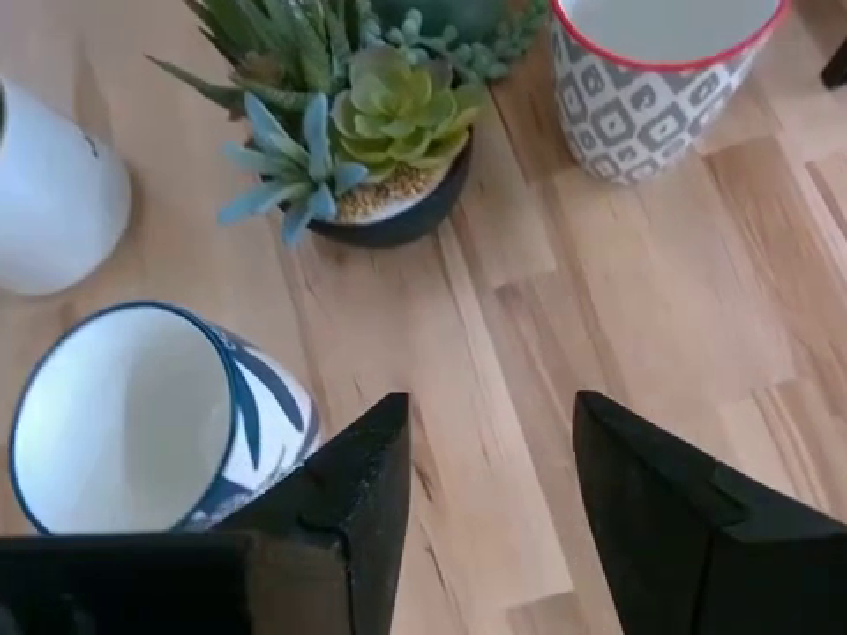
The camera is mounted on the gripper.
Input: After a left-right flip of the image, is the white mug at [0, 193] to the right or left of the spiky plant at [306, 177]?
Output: right
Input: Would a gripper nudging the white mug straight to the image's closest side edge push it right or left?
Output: left
